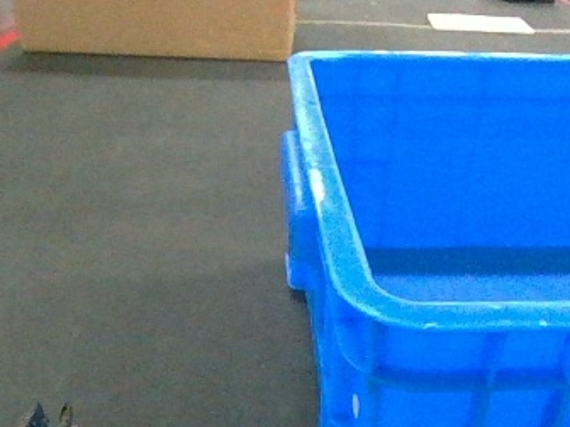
<question>Say the depth of pixel (148, 263). Answer in centimeters.</question>
<answer>57.8 centimeters</answer>
<question>Estimate depth: pixel (492, 371). Answer in centimeters.</question>
<answer>22.9 centimeters</answer>
<question>Is the camera more than 220 centimeters away from pixel (519, 38)? Yes or no?</question>
<answer>No</answer>
<question>Estimate, in the real 3D scene, the distance from pixel (519, 38) to pixel (445, 153). Answer in centimeters.</question>
<answer>97.7 centimeters</answer>
